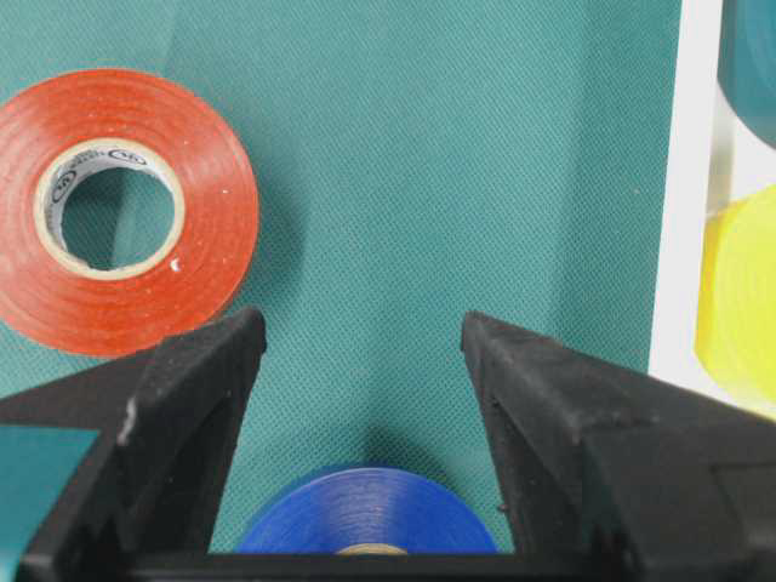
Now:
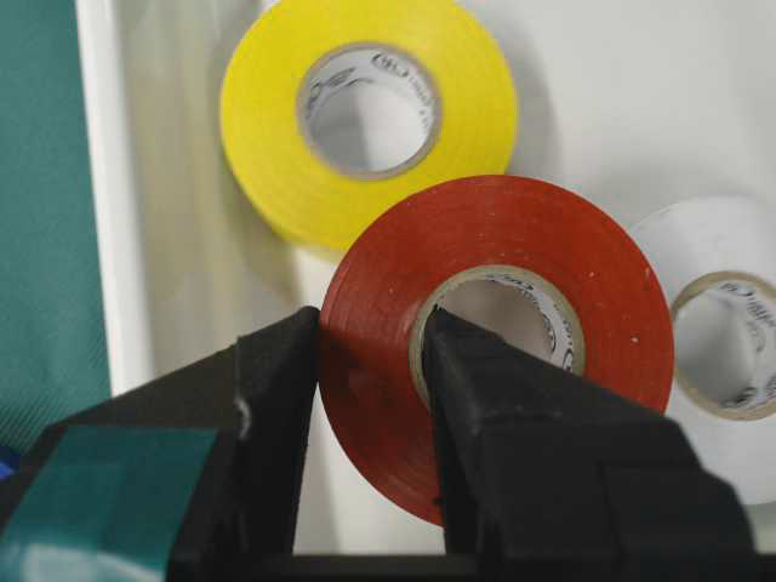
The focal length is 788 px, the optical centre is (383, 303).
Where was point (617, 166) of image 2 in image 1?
out of view
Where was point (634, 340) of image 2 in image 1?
out of view
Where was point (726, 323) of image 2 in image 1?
out of view
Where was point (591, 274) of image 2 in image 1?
out of view
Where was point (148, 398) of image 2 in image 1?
on the gripper
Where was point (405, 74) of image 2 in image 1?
out of view
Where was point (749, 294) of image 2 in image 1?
out of view
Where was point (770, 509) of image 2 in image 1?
out of view
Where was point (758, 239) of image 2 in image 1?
out of view
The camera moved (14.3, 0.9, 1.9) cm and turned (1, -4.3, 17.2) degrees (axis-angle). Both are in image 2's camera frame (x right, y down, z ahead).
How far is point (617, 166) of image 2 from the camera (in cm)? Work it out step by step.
Same point in image 1: out of view, so can't triangulate
Depth: about 21.9 cm
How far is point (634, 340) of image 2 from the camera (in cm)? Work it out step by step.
Same point in image 1: out of view, so can't triangulate
Depth: about 14.5 cm
